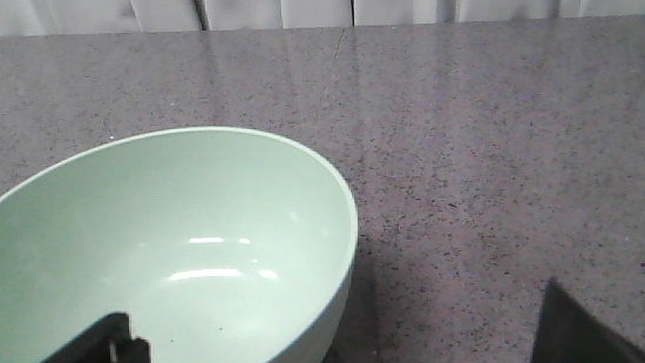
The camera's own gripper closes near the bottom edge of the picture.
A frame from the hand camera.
Operator: What's the horizontal offset of the bowl seen at x=216, y=234 from the tool tip in this view?
Robot: Left: 0.075 m.
Operator: How far forward is the bowl seen at x=216, y=234, measured from the fingertips along where the gripper points?
Robot: 0.239 m.
